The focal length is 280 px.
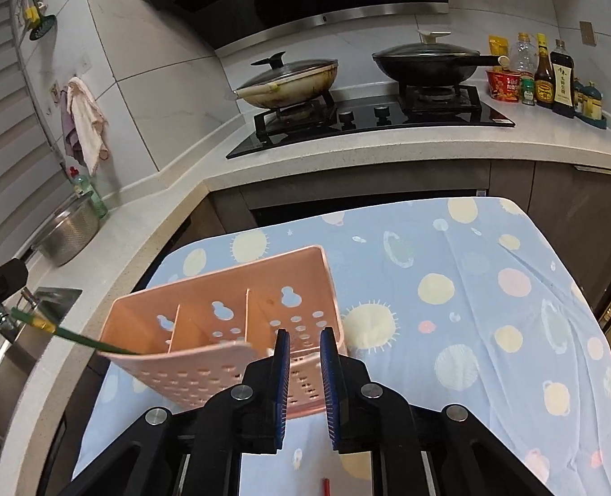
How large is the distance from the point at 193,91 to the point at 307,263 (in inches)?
36.39

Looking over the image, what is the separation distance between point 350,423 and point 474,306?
0.894 feet

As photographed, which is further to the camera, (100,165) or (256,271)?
(100,165)

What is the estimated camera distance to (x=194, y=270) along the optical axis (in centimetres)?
45.2

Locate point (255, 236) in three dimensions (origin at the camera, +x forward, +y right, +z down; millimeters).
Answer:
(447, -80, -20)

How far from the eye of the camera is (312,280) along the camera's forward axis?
20.0 centimetres

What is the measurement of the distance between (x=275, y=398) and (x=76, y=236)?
0.836m

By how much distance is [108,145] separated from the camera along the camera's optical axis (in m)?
0.644

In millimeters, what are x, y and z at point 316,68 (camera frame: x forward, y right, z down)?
(653, 31, -497)

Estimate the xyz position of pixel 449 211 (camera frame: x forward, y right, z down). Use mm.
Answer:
(386, 221, -59)

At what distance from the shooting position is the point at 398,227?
0.396 metres

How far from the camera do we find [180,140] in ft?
2.517

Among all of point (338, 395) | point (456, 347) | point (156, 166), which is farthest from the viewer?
point (156, 166)

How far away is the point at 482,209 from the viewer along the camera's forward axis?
374mm

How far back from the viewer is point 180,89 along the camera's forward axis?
748mm

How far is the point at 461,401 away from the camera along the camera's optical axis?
196mm

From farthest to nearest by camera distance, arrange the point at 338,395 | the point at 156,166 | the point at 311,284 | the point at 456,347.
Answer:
the point at 156,166 > the point at 456,347 > the point at 311,284 > the point at 338,395

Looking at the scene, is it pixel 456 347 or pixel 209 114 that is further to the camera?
pixel 209 114

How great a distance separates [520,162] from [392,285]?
453 mm

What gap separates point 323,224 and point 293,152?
272 mm

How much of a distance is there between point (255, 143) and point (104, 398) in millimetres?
699

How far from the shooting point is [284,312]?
225 mm

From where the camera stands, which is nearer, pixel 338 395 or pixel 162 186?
pixel 338 395
